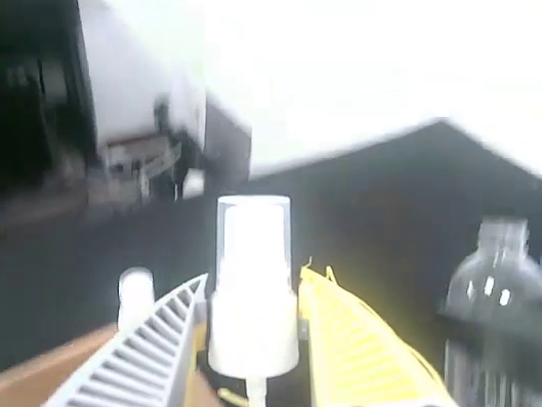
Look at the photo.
The distance from the camera to the surface at 297,16 exceeds that to the surface at 219,396 by 54.0 cm.
The distance from the camera to the surface at 220,133 exceeds that to the surface at 247,324 by 124.5 cm.
The distance from the camera to the surface at 125,191 exceeds that to the white wall at 418,52 by 92.2 cm.
The distance from the camera to the surface at 108,50 exceeds that to the surface at 446,106 by 87.2 cm.
The distance from the surface at 446,106 to the white wall at 418,52 is 9.1 cm.
